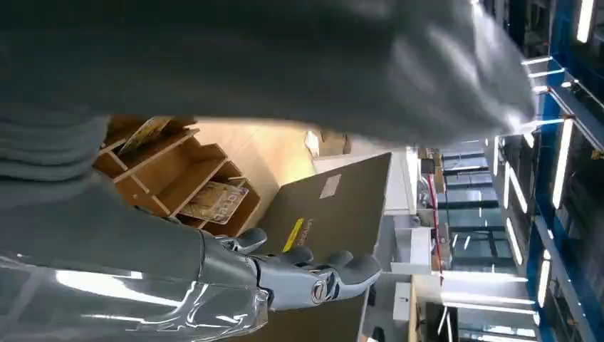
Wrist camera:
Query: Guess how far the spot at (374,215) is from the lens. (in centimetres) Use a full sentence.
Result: The spot at (374,215) sits 42.2 cm from the camera.
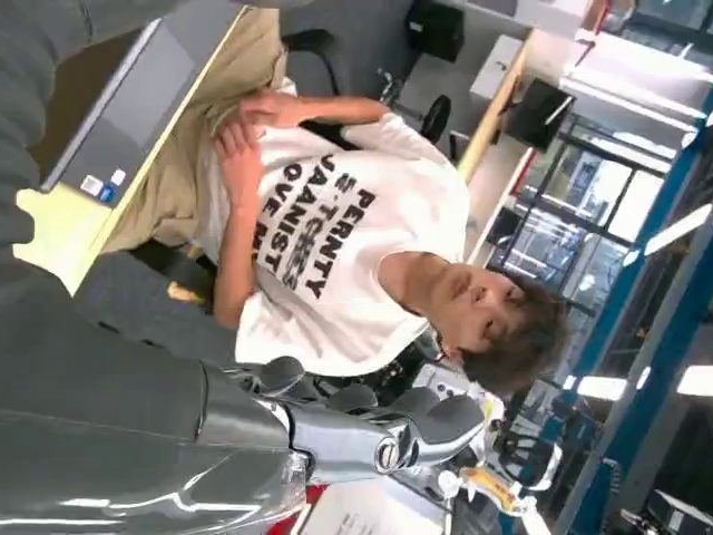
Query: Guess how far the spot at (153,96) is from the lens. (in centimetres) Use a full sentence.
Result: The spot at (153,96) sits 54.3 cm from the camera.
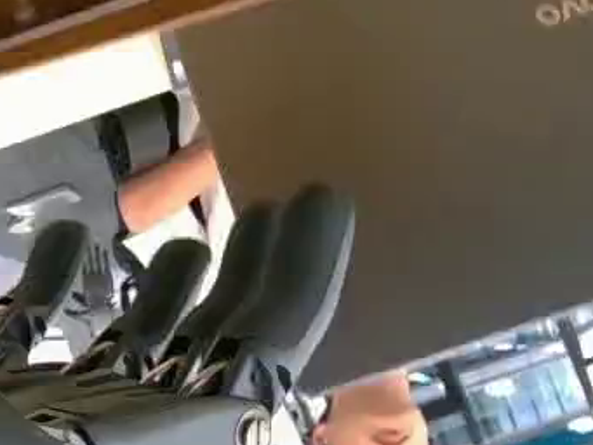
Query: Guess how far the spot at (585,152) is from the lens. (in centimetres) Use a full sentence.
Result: The spot at (585,152) sits 31.3 cm from the camera.
